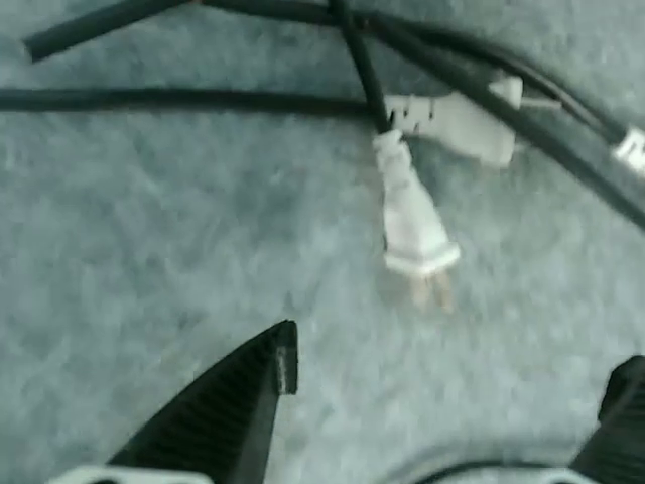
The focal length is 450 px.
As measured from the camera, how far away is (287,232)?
141 mm

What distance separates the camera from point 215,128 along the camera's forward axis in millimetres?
131

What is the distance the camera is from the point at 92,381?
14.5cm

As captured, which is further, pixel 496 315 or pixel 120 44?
pixel 496 315

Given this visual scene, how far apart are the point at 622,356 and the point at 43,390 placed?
0.20 m

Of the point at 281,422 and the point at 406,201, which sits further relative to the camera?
the point at 281,422

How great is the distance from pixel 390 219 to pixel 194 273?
63mm

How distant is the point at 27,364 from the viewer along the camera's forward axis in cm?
14.1

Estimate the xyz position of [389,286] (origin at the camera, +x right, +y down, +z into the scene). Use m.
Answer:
(0.018, 0.015, 0.149)

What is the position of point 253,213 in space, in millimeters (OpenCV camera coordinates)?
(-24, -9, 138)

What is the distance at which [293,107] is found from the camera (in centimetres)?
12.9

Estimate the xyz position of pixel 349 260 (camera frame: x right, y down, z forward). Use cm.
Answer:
(0.5, 0.6, 14.5)

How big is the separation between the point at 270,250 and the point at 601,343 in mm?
122

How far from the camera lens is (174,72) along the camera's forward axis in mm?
126

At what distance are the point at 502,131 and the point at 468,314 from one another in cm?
6.1

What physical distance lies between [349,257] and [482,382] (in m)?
0.07

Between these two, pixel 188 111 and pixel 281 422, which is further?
pixel 281 422

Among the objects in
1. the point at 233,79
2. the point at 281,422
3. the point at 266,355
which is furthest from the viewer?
the point at 281,422

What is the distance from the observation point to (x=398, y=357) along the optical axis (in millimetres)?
155

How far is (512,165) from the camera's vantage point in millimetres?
144

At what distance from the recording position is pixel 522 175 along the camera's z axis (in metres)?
0.14

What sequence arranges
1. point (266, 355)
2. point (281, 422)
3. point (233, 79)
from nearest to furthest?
point (266, 355) < point (233, 79) < point (281, 422)

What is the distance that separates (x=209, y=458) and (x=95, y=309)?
0.08 m
